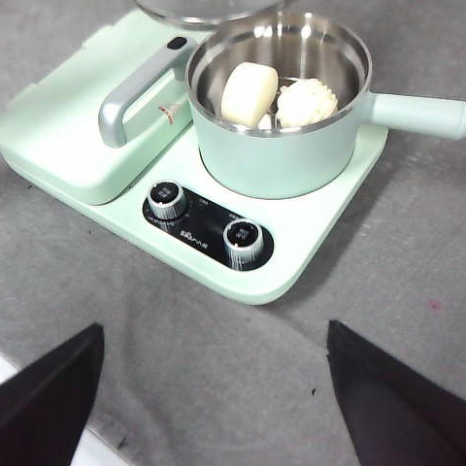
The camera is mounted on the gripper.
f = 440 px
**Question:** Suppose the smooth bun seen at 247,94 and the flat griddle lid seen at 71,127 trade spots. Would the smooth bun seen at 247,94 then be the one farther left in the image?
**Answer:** yes

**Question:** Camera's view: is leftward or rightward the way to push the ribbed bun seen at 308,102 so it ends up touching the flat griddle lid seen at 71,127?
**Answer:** leftward

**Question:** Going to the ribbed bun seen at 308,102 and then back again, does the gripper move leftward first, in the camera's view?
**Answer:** no

